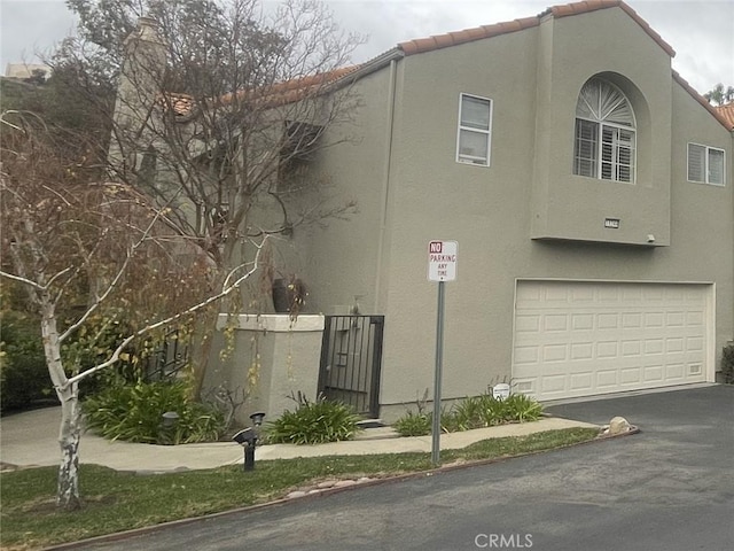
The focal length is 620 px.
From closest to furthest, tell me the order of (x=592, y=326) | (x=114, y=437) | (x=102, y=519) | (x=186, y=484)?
(x=102, y=519)
(x=186, y=484)
(x=114, y=437)
(x=592, y=326)

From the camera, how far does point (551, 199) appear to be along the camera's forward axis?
11.1m

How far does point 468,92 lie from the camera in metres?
10.7

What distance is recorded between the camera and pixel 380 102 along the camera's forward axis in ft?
35.1

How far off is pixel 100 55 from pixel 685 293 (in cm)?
1279

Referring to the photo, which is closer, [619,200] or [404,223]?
[404,223]

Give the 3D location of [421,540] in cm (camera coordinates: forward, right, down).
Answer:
(493, 43, 208)

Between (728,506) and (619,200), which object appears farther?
(619,200)

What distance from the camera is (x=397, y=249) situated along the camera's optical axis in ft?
32.7

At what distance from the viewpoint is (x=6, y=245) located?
534cm

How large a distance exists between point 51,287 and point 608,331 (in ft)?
34.1

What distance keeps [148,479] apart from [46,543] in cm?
184

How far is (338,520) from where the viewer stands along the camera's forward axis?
5.44m

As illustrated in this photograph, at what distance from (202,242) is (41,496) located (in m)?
3.64

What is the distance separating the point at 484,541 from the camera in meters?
4.89

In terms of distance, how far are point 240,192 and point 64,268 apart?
16.7 feet

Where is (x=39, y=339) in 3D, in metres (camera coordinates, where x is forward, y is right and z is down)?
(11.61, -6.09, 1.18)

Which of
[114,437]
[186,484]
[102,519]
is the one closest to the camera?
[102,519]

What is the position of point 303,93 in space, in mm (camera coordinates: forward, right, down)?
(10727, -1093, -3122)

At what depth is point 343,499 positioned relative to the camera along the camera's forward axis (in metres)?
6.05

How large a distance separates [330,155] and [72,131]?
447 cm

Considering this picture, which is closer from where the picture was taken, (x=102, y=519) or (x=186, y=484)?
(x=102, y=519)

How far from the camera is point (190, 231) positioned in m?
9.97
